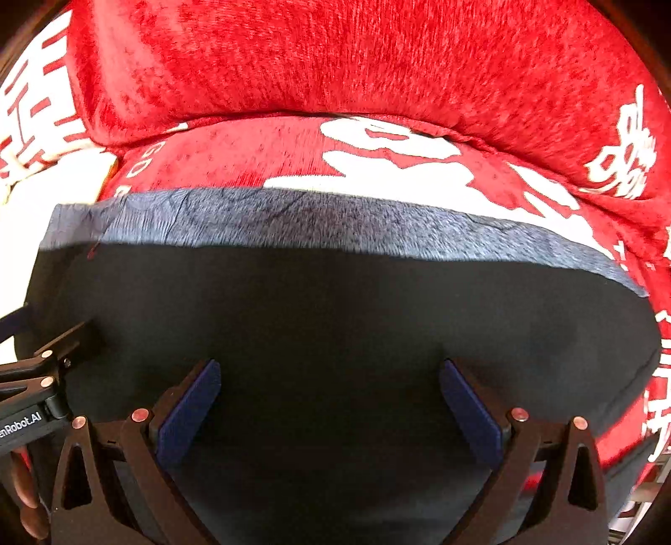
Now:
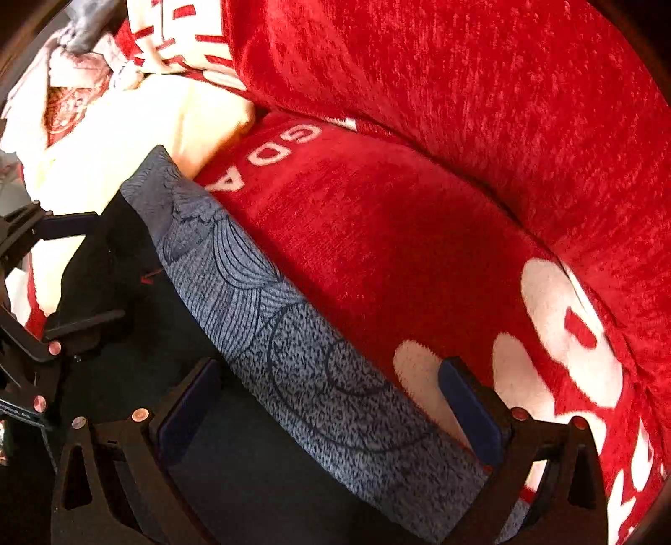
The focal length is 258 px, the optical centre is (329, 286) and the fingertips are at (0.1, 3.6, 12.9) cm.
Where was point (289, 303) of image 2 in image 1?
[189, 191]
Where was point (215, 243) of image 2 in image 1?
[131, 203]
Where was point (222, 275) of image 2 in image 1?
[143, 210]
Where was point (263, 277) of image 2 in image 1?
[168, 193]
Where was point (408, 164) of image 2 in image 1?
[227, 124]
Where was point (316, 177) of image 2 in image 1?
[175, 155]
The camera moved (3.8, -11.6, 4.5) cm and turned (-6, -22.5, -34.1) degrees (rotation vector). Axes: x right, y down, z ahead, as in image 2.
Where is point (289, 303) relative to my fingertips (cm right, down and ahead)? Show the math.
Match in image 1: (189, 191)
Lens distortion: too large to triangulate
Estimated depth ~ 11.4 cm
Right of the camera = (x - centre x) * depth / focal length = (289 - 329) * 11.4 / 258 = -1.8 cm
Down from the camera = (y - centre y) * depth / focal length = (303 - 286) * 11.4 / 258 = 0.8 cm
Offset = (right, down, depth) - fingertips = (-1.8, 0.8, 11.4) - (0.1, 3.6, 12.9) = (-1.9, -2.8, -1.5) cm
If I closed now, would that point be between the fingertips? no
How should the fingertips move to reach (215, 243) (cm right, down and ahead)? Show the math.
Match in image 1: (131, 203)
Lens distortion: too large to triangulate
Estimated depth ~ 13.4 cm
Right of the camera ~ -6.4 cm
Down from the camera ~ -2.4 cm
Offset = (right, down, depth) - fingertips = (-6.4, -2.4, 13.4) - (0.1, 3.6, 12.9) = (-6.5, -6.0, 0.5) cm
If I closed now, would that point be between the fingertips? no
